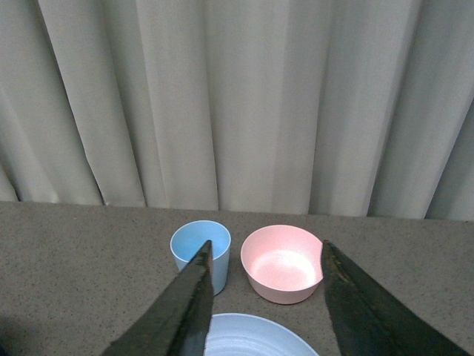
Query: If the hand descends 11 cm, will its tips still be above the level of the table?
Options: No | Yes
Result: Yes
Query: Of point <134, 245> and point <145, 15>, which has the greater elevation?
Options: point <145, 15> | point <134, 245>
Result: point <145, 15>
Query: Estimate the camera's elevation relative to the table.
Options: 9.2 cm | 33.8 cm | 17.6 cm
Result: 33.8 cm
